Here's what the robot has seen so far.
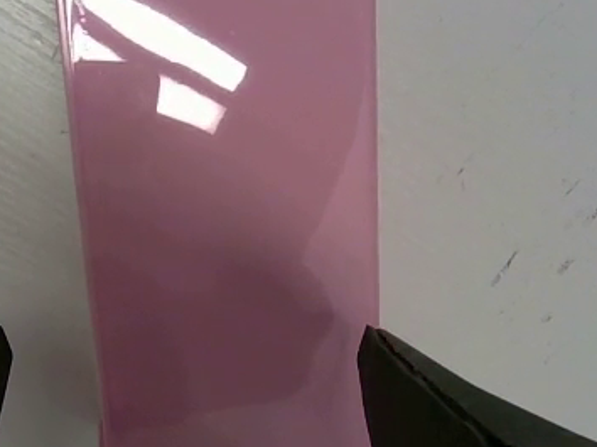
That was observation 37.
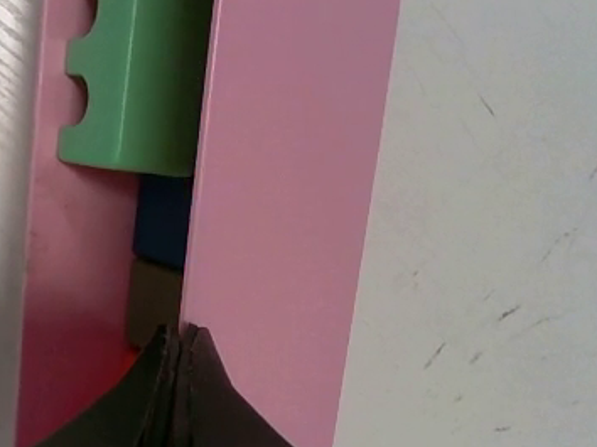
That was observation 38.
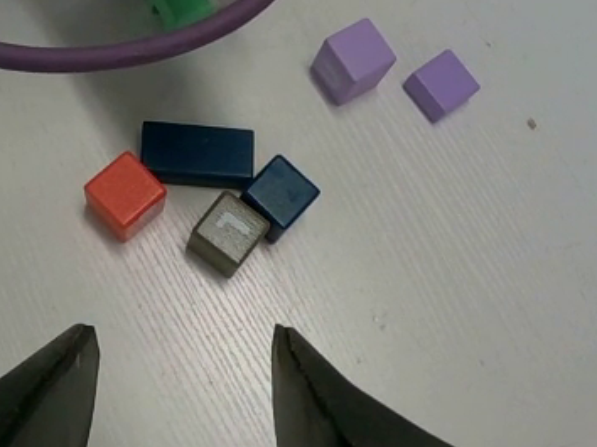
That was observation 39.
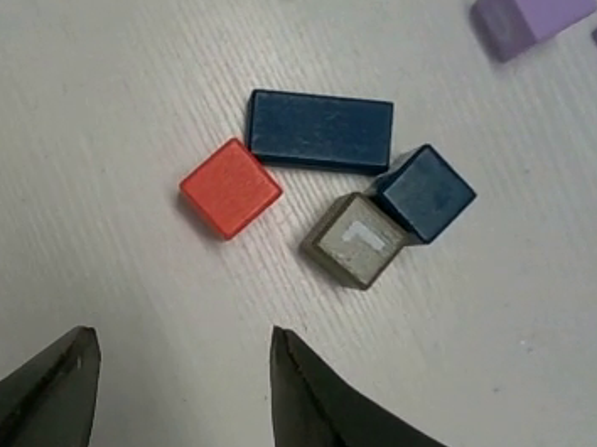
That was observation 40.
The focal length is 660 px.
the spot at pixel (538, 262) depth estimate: 30.9 cm
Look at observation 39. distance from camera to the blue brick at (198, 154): 34.7 cm
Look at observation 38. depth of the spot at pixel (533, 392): 34.3 cm
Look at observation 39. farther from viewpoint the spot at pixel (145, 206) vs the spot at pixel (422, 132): The spot at pixel (422, 132)
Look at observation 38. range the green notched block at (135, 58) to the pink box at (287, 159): 4.8 cm
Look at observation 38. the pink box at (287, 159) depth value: 15.9 cm
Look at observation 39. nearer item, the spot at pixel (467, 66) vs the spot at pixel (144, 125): The spot at pixel (144, 125)
